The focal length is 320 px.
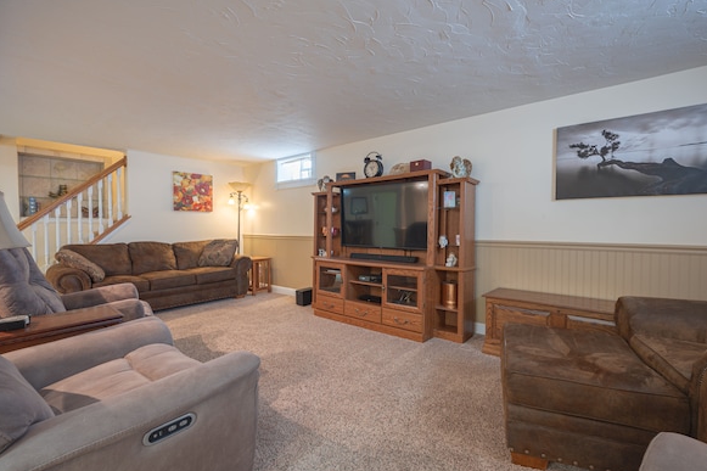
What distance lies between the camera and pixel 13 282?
1887mm

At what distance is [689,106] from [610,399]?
8.03ft

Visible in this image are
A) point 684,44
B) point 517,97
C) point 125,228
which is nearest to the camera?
point 684,44

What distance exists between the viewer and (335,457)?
1.55 metres

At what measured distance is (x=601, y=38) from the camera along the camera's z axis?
199cm

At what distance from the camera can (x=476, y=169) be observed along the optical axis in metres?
3.38

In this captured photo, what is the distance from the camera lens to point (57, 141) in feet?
14.3

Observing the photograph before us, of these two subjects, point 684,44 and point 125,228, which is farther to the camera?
point 125,228

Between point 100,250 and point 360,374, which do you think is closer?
point 360,374

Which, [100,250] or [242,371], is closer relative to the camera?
[242,371]

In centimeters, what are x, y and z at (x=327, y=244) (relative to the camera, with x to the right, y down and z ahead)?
(-33, 11, 409)

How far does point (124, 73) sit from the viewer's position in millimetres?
2454

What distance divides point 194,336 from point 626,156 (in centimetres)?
427

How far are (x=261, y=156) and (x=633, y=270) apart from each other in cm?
486

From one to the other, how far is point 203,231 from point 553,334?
5.51 meters

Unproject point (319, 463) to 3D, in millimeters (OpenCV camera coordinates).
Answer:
(-164, 1092, 1510)

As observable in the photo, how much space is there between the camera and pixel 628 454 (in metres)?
1.33

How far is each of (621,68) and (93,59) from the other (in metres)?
3.84

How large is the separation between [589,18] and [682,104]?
4.36 feet

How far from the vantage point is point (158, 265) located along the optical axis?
4670 millimetres

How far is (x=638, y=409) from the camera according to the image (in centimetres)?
131

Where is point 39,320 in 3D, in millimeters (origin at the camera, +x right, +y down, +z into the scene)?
(-1775, 483, 1793)

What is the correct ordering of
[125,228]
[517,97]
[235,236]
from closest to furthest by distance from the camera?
[517,97] → [125,228] → [235,236]
